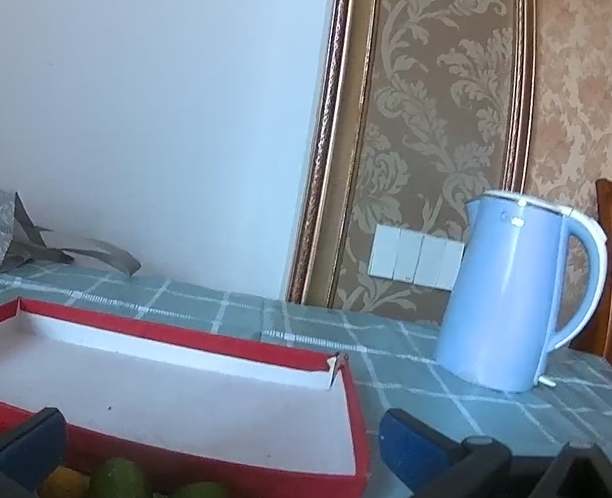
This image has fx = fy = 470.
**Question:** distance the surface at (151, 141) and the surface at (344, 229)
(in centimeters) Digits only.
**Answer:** 39.2

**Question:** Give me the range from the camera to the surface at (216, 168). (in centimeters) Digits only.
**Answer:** 86.1

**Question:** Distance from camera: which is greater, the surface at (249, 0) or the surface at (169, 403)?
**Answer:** surface at (249, 0)

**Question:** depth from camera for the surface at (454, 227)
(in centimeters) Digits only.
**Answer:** 83.2

